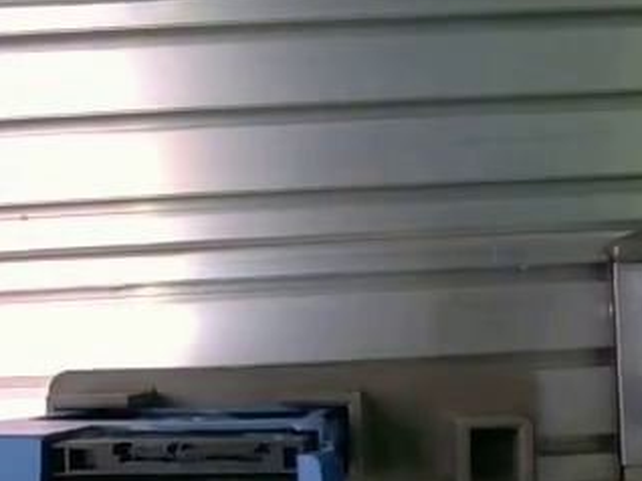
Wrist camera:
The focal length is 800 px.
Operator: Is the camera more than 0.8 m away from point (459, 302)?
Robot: No
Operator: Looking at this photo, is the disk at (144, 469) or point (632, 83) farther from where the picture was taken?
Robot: Point (632, 83)
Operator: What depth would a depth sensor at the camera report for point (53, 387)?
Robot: About 0.364 m
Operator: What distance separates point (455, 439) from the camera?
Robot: About 0.316 m
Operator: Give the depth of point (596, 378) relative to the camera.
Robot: About 0.354 m
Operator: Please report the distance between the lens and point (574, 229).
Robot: About 0.365 m
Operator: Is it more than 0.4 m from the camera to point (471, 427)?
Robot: No
